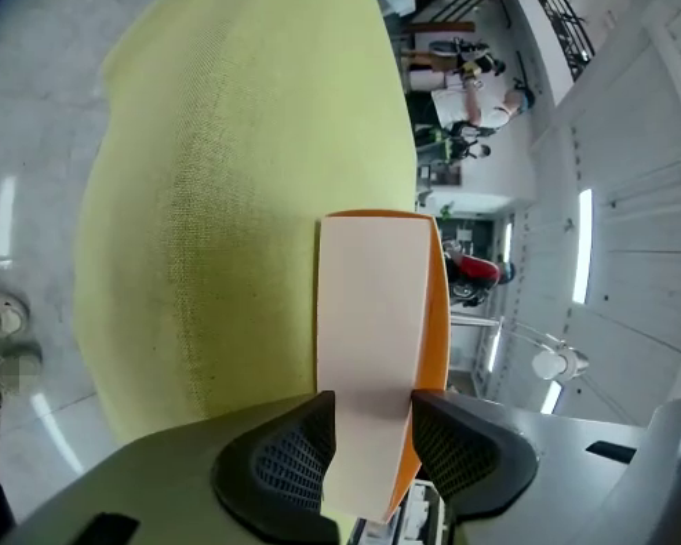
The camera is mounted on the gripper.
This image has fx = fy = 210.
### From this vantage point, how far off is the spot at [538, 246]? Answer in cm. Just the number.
286.7

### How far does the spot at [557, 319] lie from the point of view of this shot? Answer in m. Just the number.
2.051

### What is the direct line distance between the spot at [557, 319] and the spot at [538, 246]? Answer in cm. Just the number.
153.2

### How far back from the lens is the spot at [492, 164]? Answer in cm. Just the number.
309.0

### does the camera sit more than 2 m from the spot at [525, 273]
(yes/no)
yes

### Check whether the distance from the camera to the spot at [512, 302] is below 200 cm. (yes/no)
no

